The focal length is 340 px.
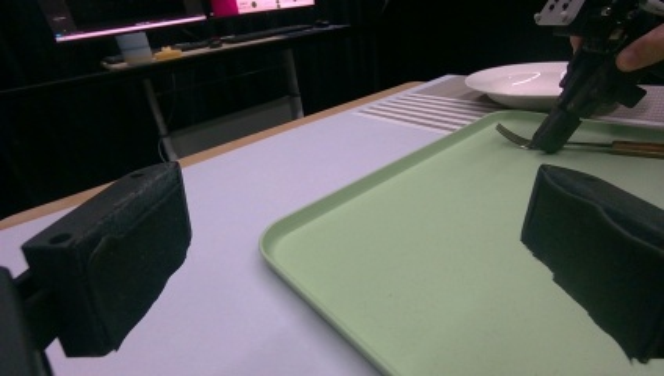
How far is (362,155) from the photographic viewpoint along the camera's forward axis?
1.358 feet

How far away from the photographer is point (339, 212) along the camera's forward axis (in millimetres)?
301

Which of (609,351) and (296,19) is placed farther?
(296,19)

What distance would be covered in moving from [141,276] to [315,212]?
227 millimetres

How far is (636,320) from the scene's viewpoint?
6.3cm

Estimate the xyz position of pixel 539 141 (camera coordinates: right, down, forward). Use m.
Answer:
(0.213, -0.048, 0.348)

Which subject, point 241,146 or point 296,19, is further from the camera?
point 296,19

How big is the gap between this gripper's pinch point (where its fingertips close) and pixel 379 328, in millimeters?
112

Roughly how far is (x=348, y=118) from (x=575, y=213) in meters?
0.497

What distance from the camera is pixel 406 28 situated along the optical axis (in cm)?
148.3

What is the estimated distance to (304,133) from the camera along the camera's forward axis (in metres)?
0.516

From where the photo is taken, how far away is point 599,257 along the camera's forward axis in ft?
0.227

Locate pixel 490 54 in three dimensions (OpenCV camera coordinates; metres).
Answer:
(0.507, -0.429, 1.079)

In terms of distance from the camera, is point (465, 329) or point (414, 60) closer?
point (465, 329)

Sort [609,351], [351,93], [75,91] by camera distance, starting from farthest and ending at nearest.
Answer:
1. [351,93]
2. [75,91]
3. [609,351]

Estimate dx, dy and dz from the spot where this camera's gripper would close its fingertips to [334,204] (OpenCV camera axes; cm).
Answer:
(-0.8, 1.3, 19.6)

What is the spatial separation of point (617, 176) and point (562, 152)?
2.42 inches

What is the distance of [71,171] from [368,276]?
5.460 ft

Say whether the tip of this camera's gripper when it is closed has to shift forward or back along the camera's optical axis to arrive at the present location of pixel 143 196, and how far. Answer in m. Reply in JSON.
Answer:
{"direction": "back", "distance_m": 0.038}

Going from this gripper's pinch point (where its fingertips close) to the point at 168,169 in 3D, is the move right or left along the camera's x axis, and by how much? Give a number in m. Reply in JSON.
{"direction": "left", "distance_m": 0.050}

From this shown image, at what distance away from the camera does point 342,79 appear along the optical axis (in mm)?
1863

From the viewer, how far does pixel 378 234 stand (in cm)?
26.7

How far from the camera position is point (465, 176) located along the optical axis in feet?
1.085

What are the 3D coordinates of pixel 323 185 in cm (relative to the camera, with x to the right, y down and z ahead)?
(-0.9, -0.3, 35.7)

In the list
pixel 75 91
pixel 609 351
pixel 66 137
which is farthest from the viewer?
pixel 66 137

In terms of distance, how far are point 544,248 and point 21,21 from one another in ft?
5.799

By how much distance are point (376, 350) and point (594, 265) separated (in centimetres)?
13.3
